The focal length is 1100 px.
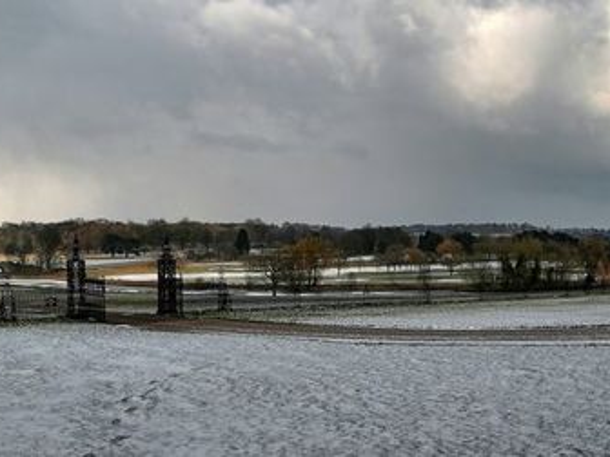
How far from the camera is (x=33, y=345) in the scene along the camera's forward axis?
3083cm

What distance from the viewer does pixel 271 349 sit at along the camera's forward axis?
30.5 m

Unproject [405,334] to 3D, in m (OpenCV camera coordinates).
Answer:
(3.40, 3.68, 38.87)

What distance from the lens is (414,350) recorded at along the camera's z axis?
2989cm

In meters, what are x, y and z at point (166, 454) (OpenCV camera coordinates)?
(-1.96, 3.18, 15.35)

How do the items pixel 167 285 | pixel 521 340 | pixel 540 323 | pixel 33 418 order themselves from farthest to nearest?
pixel 167 285
pixel 540 323
pixel 521 340
pixel 33 418

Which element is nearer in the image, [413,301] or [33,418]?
[33,418]

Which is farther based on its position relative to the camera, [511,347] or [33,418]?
[511,347]

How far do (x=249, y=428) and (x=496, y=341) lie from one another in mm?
17628

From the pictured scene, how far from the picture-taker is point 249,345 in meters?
31.8

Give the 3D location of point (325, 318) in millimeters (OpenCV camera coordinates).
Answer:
(911, 4314, 53350)

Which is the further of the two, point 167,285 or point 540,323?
point 167,285

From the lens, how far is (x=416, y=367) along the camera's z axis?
25.5 m

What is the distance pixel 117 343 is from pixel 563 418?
16.0m

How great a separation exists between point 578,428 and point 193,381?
314 inches

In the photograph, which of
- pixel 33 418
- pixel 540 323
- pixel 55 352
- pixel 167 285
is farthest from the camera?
pixel 167 285

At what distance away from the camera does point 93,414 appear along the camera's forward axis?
18.3 metres

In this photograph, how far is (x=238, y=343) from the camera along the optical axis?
32.5 meters

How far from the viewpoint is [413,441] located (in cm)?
1646

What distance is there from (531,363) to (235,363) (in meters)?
6.88

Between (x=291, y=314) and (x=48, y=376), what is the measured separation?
34057mm

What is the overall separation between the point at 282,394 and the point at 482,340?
1514 centimetres

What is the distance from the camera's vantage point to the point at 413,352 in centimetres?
2928
